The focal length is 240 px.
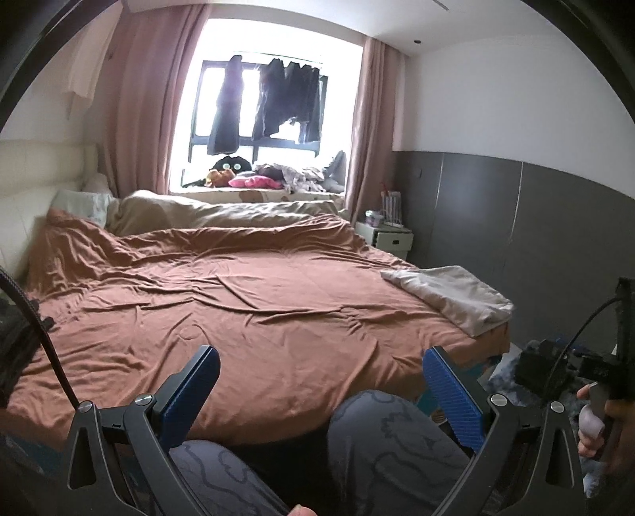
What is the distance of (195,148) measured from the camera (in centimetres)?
203.5

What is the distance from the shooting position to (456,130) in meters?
1.50

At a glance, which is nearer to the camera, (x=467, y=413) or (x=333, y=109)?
(x=467, y=413)

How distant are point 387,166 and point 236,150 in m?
1.43

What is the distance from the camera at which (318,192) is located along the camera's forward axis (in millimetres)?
2068

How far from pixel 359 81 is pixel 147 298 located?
7.745ft

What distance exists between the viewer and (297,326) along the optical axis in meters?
0.54

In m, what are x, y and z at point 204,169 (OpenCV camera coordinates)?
(-1.168, -1.088, 2.142)

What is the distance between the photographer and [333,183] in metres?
2.29

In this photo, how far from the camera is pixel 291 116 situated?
6.663ft

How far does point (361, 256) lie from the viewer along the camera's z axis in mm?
1055

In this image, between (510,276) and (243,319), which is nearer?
(243,319)

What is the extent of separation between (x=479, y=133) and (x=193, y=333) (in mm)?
2096

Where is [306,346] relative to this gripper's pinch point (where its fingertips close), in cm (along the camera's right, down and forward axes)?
(-2.3, 10.6, 34.1)

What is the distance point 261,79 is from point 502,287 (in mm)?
2799

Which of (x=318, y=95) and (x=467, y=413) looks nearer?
(x=467, y=413)

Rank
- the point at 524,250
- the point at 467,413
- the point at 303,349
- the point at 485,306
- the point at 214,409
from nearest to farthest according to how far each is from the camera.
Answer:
the point at 467,413
the point at 214,409
the point at 303,349
the point at 485,306
the point at 524,250

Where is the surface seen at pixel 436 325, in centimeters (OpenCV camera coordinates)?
(31.8, 13.4, 59.5)

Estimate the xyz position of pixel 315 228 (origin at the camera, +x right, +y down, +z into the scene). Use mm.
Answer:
(-15, -234, 1188)

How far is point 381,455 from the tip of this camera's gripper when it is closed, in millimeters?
231

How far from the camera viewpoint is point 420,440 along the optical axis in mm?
244

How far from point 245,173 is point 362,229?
1157 mm

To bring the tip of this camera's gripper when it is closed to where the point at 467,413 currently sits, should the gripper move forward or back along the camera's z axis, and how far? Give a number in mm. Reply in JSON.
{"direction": "back", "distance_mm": 63}

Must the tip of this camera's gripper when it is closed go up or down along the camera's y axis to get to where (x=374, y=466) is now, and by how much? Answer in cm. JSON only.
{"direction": "down", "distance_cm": 20.3}

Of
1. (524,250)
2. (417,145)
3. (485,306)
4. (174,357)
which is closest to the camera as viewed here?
(174,357)

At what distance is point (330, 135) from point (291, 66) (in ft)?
3.05

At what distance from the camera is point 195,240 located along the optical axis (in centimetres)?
96.0
